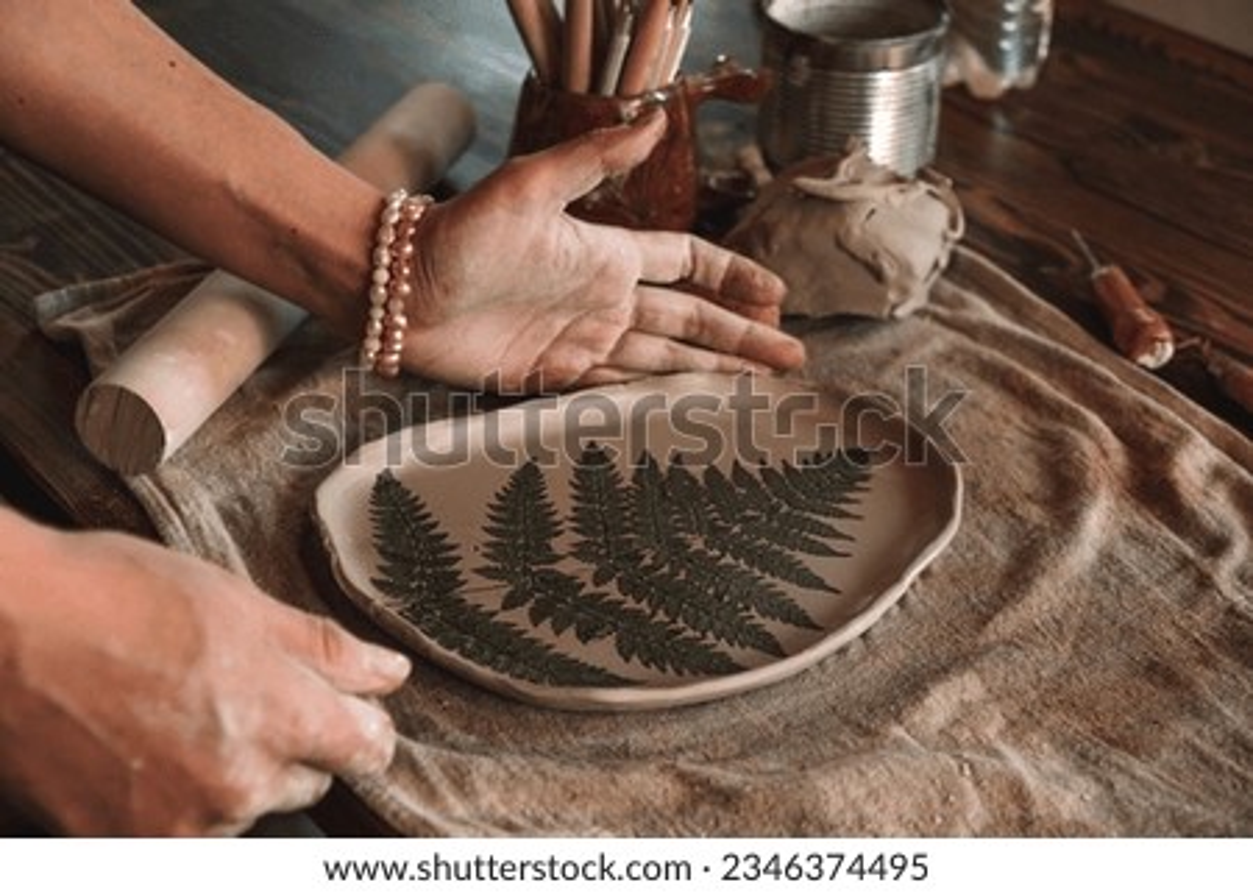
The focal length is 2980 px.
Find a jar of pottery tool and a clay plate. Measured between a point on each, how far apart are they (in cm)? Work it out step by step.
Jar of pottery tool: at (666, 160), depth ≈ 136.0 cm
Clay plate: at (639, 536), depth ≈ 121.9 cm
Difference across the image ≈ 16.8 cm
Depth difference = 136.0 - 121.9 = 14.1 cm
Distance = √(difference across the image² + depth difference²) = √(16.8² + 14.1²) = 21.9 cm
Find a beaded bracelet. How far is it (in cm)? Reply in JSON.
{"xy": [391, 282], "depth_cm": 127.5}
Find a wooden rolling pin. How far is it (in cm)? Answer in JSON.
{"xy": [243, 310], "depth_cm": 130.2}
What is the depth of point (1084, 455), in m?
1.267
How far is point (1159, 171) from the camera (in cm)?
150.8
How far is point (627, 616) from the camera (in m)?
1.177
